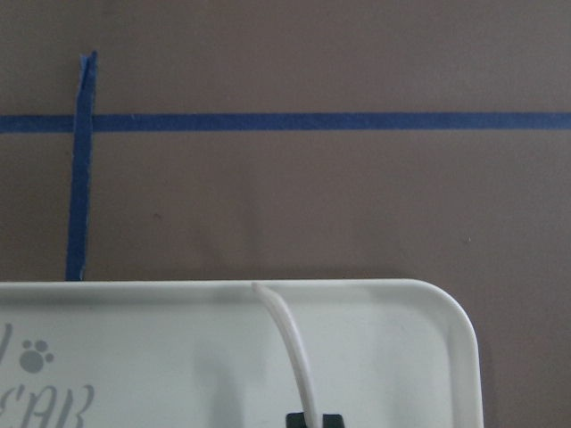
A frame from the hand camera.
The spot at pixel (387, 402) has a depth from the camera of 20.3 cm.
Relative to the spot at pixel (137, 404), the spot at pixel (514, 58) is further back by 4.1 cm.
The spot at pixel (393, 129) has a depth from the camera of 23.0 cm.
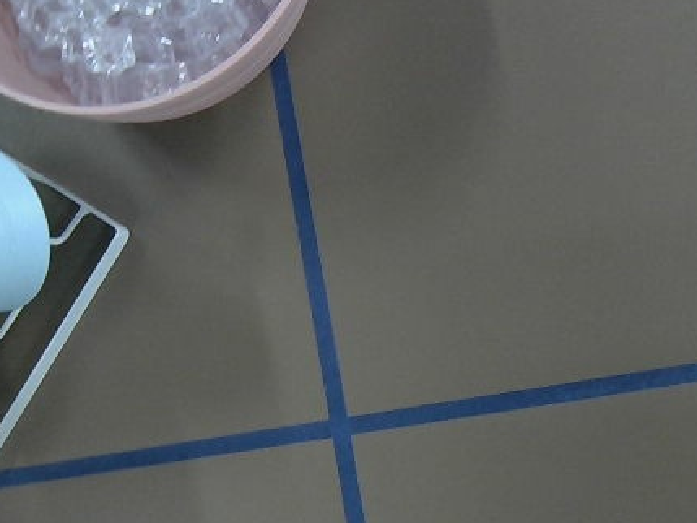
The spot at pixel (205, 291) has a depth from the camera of 42.0 cm.
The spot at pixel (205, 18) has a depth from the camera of 37.7 cm.
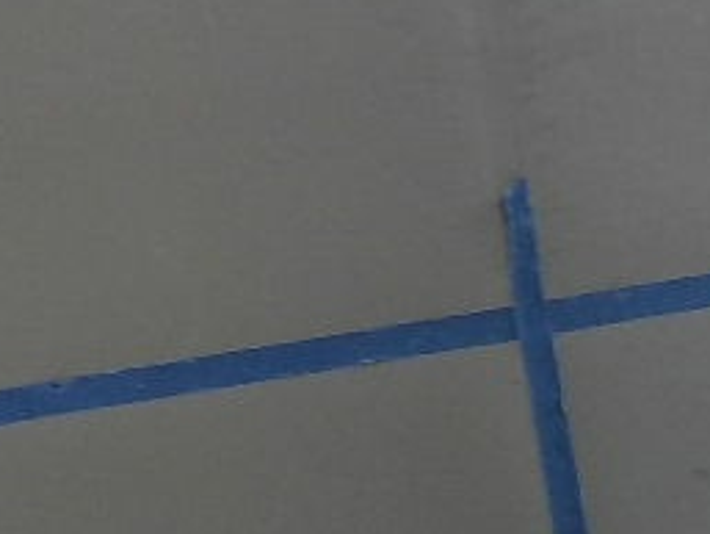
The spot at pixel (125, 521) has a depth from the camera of 35.6 cm.
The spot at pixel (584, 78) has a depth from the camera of 38.2 cm.
